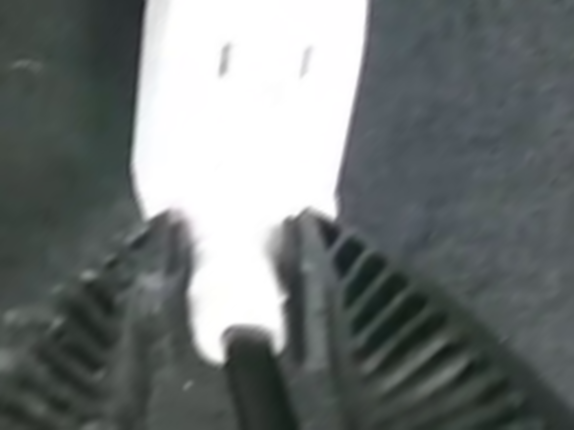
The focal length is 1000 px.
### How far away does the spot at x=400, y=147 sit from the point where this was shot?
17.4 cm

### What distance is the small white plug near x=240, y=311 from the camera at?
12.7 cm

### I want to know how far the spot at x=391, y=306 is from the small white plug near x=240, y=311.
2.3 cm

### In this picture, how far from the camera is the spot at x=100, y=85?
15.5 cm

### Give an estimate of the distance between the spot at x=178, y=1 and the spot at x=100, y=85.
2.4 cm

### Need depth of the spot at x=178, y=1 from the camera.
13.9 cm

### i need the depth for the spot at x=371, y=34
16.2 cm

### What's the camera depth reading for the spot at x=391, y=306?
11.2 cm

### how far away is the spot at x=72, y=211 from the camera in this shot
16.6 cm

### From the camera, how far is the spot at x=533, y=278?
19.1 cm

